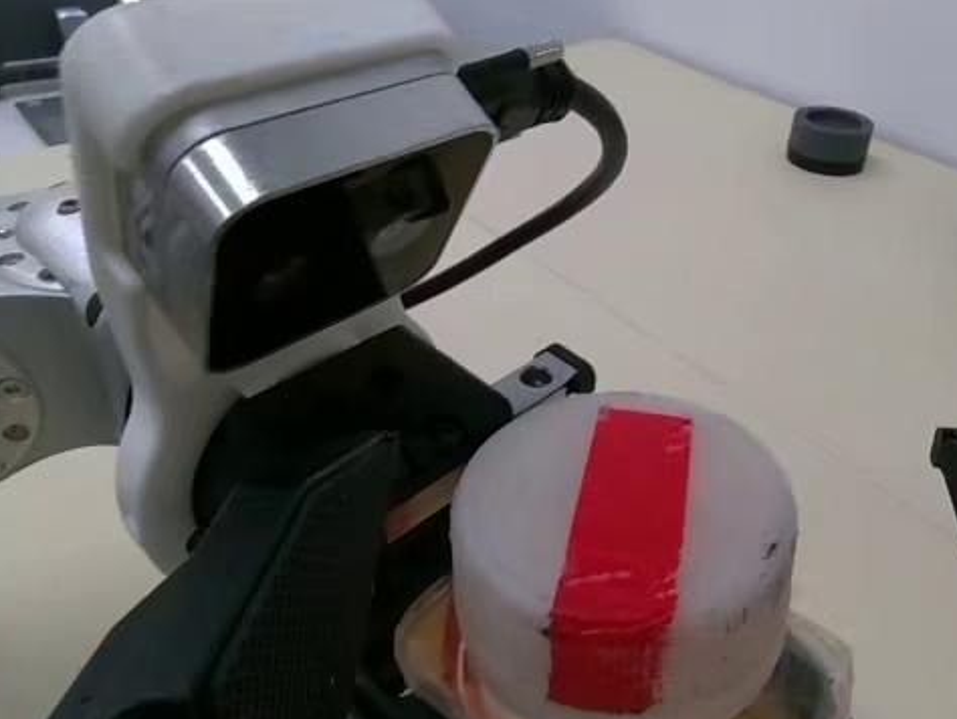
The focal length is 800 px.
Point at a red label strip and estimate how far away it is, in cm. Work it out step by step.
Pixel: (618, 588)
Endpoints: (567, 550), (676, 571)
Span in the image = sqrt((676 - 567)^2 + (571 - 550)^2) = 111 px
Actual span ≈ 1.3 cm
Distance from the camera = focal length * actual span / span in the image = 800 * 1.3 / 111 = 9.4 cm
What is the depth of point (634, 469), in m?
0.106
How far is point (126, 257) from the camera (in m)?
0.109
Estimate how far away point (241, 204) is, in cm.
8.8
